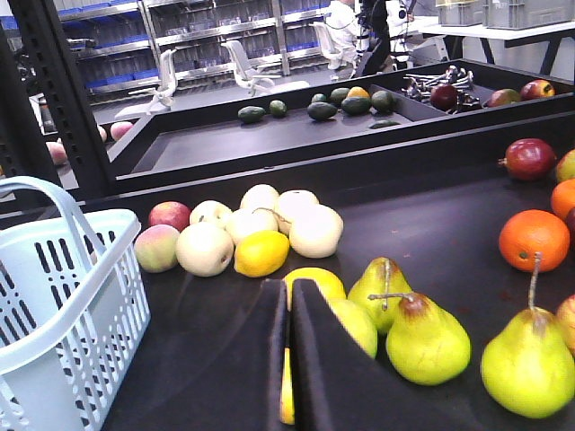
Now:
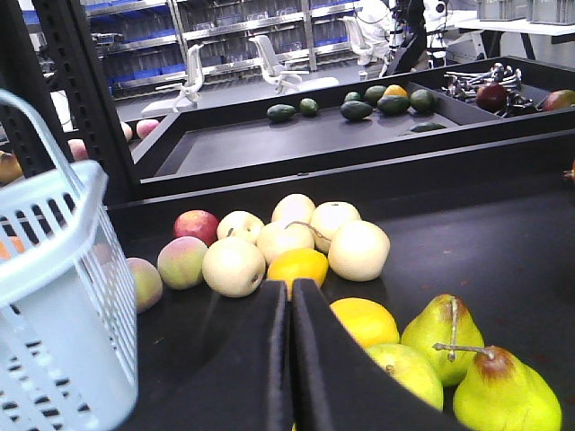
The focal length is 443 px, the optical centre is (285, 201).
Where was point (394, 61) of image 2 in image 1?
[361, 65]
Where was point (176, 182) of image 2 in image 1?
[150, 178]
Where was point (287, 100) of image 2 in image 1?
[257, 101]
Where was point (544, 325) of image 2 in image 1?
[470, 285]
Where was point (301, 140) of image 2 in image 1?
[269, 139]
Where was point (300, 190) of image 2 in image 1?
[266, 181]
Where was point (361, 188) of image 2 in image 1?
[321, 178]
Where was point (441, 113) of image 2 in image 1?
[399, 112]
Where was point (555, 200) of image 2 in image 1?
[491, 185]
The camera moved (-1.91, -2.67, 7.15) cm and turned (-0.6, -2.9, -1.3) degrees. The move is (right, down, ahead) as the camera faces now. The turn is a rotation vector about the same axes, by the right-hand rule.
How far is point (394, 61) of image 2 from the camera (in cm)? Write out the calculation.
Match in image 1: (361, 65)
Lens distortion: small
Corrected for the turn = (361, 65) rotated by (0.6, 2.9, 1.3) degrees = (388, 61)
Disparity in x = 388 − 394 = -6 px, too small to triangulate
Depth by eye ≈ 249.5 cm
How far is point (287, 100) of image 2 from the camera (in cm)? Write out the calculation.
Match in image 1: (257, 101)
Lens distortion: small
Corrected for the turn = (257, 101) rotated by (0.6, 2.9, 1.3) degrees = (282, 96)
Disparity in x = 282 − 287 = -5 px, too small to triangulate
Depth by eye ≈ 157.9 cm
